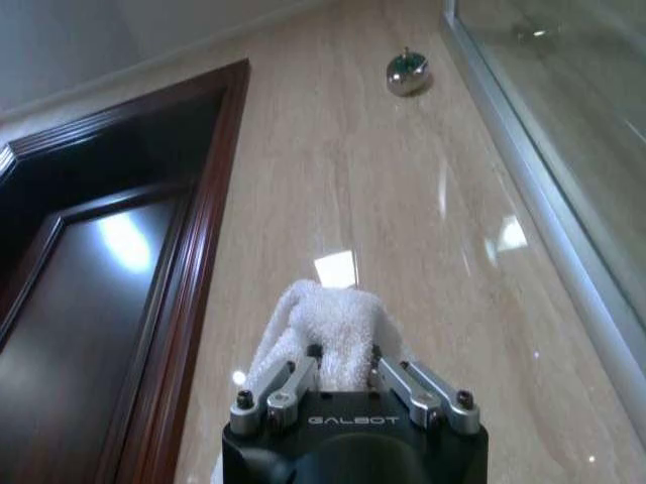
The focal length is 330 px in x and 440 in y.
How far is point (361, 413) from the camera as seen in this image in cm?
13.4

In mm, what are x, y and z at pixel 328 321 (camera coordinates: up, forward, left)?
(-34, 196, 0)

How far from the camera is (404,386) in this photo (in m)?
0.142

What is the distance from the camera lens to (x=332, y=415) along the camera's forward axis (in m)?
0.134

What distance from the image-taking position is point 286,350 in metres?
0.193

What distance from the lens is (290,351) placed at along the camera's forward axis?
0.632 feet

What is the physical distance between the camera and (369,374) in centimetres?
18.2

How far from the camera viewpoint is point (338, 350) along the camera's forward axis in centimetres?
18.7

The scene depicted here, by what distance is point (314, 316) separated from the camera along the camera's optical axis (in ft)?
0.654

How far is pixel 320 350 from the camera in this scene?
19.2 centimetres
